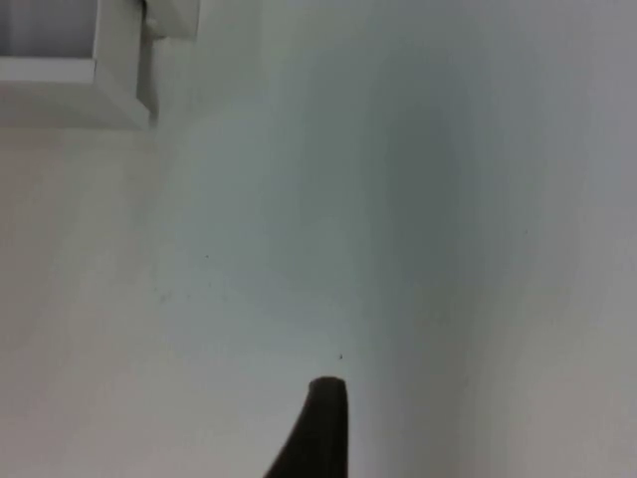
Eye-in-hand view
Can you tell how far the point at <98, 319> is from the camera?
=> ~0.369 m
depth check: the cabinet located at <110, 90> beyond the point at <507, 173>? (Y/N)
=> N
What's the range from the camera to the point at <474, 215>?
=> ~0.361 m
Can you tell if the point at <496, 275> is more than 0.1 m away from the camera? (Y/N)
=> Y
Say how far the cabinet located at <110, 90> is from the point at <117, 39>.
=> ~0.032 m
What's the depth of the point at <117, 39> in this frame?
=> ~0.325 m
